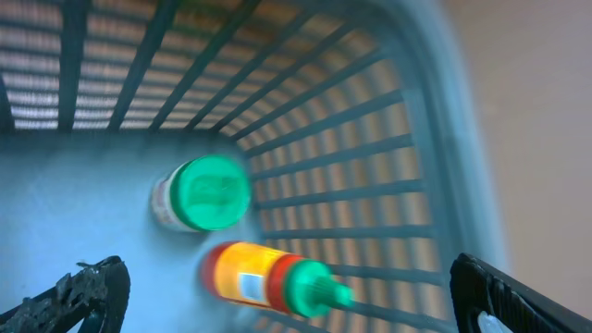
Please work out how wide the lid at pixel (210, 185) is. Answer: around 0.068m
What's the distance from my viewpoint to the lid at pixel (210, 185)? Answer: around 0.255m
